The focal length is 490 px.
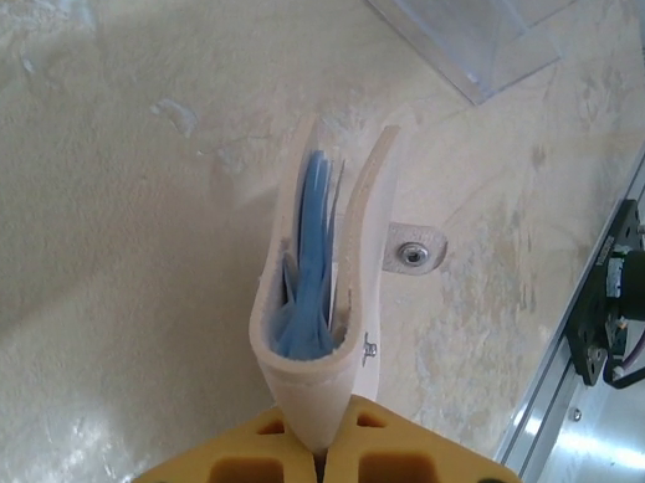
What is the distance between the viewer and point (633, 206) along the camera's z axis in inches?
19.03

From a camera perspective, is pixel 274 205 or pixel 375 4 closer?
pixel 274 205

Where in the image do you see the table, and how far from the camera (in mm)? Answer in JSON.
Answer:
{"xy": [72, 200], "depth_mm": 126}

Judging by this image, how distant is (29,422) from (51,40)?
3.83 inches

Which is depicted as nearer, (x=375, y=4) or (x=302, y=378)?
(x=302, y=378)

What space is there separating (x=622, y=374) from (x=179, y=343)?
0.455 meters

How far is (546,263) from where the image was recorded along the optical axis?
351 millimetres

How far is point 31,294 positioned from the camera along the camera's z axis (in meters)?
0.119

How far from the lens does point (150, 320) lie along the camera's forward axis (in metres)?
0.142

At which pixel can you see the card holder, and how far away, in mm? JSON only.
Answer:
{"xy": [320, 312], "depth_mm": 76}

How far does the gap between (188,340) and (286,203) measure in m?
0.079

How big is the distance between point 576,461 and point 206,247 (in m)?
0.398

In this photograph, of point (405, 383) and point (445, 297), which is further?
point (445, 297)

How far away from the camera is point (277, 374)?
6.3cm

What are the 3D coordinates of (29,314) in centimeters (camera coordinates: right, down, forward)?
(-7.3, 1.8, 11.9)

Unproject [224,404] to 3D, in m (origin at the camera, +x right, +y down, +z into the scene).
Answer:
(-0.033, 0.054, 0.159)

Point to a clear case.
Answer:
(475, 8)

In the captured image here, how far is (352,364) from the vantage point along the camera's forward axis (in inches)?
2.58

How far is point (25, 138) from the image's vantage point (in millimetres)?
118

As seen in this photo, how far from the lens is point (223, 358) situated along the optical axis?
0.523 feet
